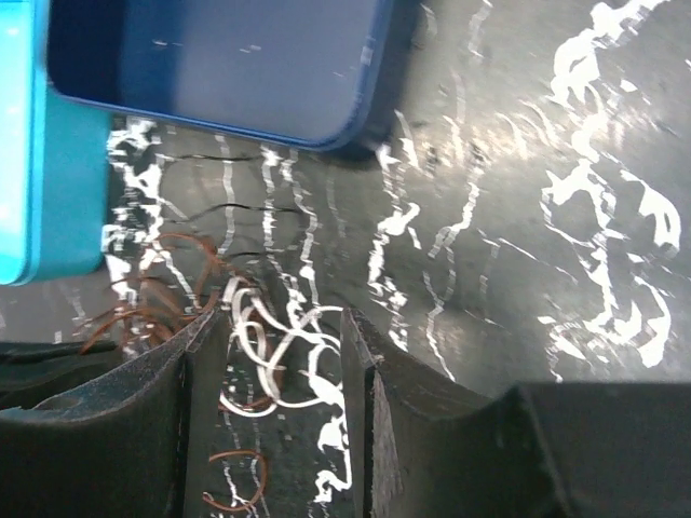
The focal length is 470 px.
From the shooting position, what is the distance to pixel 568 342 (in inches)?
9.09

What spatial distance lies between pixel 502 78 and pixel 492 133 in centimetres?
2.5

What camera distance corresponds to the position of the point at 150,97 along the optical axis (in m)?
0.283

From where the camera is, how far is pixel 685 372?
0.218 meters

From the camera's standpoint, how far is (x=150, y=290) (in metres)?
0.303

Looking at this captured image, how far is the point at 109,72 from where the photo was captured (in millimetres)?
280

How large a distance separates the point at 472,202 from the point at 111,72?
23.2 cm

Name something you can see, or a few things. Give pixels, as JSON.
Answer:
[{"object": "white cable", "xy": [284, 345]}, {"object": "reddish-brown cable", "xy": [161, 297]}]

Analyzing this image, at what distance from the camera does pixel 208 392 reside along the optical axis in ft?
0.368

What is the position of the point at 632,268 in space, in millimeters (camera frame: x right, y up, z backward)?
(128, -4, -220)

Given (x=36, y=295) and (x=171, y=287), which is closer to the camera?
(x=171, y=287)

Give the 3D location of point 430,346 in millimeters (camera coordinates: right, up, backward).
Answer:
(44, -47, -251)

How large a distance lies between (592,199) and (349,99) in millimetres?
126

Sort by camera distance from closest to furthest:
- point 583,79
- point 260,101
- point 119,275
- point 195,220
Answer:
point 583,79, point 260,101, point 195,220, point 119,275

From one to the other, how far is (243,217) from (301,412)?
4.81 inches

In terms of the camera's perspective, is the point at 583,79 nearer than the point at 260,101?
Yes

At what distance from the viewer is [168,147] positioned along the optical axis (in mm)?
286

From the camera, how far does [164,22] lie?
275mm
